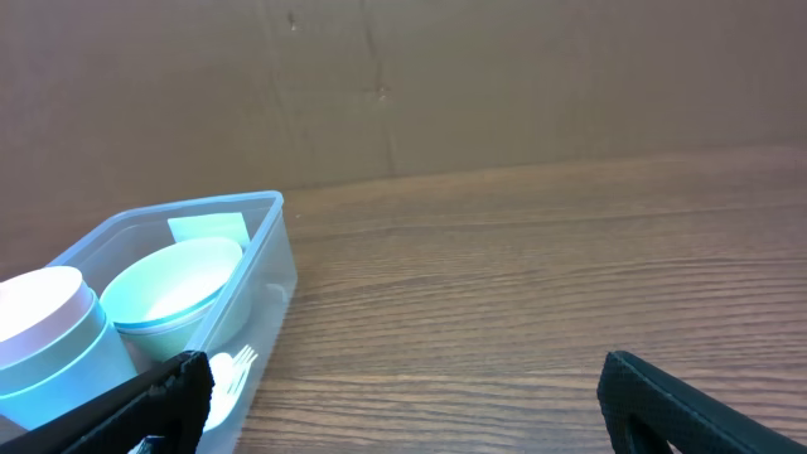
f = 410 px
### fingers to the container @ 242,216 how far
In cm, please. Leave out the unit.
35.4

